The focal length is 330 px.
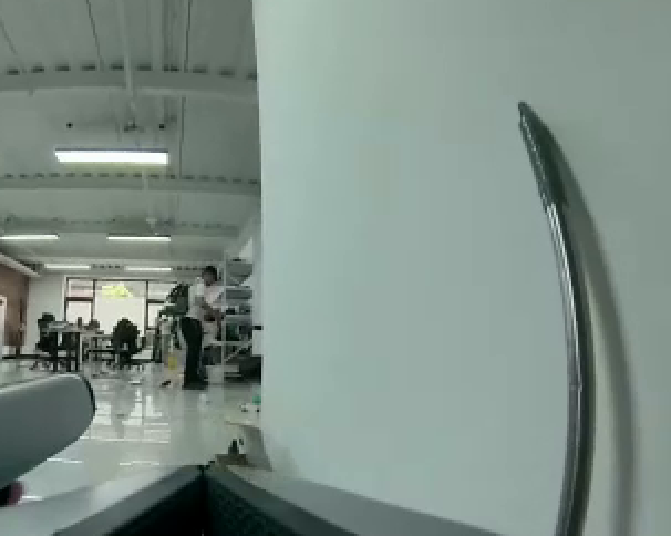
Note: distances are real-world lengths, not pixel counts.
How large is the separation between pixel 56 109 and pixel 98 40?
114.9cm

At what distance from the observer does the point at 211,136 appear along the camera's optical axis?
3.801 metres

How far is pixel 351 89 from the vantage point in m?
0.634

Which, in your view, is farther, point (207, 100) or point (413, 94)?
point (207, 100)

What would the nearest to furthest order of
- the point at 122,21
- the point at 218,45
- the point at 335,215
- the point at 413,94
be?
1. the point at 413,94
2. the point at 335,215
3. the point at 122,21
4. the point at 218,45

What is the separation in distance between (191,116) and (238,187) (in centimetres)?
162.7

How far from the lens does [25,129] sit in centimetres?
265.5

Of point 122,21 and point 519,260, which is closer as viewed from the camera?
point 519,260

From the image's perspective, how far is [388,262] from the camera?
51.9cm

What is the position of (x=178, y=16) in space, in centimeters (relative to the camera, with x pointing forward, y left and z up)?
(213.2, 105.9, 203.8)

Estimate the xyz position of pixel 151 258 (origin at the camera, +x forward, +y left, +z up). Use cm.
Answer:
(455.0, 274.4, 19.0)

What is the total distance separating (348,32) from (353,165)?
0.283 metres

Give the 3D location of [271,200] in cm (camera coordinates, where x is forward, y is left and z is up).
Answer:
(112.1, 20.8, 23.1)

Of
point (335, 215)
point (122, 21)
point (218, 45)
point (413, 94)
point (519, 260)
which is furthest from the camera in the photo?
point (218, 45)

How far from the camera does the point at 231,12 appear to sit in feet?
7.348

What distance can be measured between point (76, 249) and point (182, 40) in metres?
3.595

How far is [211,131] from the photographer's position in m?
3.709

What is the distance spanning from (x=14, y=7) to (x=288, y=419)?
332.0cm

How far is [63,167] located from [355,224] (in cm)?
496.9

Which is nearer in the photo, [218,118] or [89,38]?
[89,38]

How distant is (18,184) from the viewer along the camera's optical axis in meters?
3.385

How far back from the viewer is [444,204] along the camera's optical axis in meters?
0.423

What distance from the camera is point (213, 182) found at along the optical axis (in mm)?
4757
